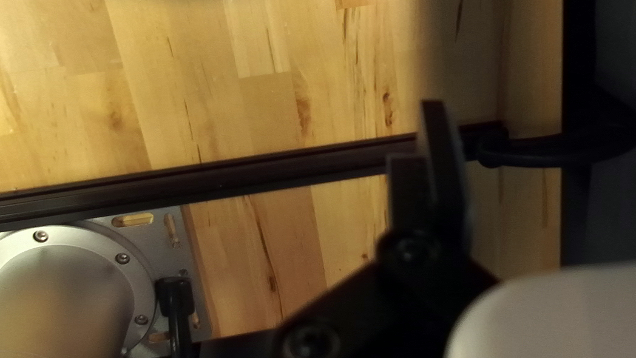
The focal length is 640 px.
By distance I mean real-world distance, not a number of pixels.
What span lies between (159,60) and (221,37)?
0.043 m

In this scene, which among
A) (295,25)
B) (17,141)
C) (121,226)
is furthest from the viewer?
(121,226)

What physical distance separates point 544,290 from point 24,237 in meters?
0.456

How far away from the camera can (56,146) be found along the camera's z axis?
444 millimetres

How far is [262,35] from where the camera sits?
0.416m

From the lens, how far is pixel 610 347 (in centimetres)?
6.8

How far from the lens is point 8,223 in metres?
0.456

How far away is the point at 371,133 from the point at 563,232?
209 mm

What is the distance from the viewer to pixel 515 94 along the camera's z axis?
1.427 feet

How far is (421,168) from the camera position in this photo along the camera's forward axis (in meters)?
0.126

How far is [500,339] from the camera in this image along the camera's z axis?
7.1 cm

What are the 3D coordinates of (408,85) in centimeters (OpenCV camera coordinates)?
(6.2, -6.5, 43.6)

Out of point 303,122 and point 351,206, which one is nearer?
point 303,122

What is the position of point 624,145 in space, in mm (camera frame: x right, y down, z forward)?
(209, -22, 422)

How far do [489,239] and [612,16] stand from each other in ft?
0.651

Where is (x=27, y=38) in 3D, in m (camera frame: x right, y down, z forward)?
(-0.180, -0.088, 0.411)

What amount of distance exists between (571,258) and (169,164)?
37.4 cm

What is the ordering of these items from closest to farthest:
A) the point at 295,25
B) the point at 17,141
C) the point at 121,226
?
1. the point at 295,25
2. the point at 17,141
3. the point at 121,226

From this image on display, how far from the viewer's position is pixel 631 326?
0.069 metres

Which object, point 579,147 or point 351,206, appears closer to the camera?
point 579,147

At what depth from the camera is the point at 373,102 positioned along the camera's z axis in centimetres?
44.1

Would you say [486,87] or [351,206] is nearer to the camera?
[486,87]

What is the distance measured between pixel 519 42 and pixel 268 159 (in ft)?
0.623
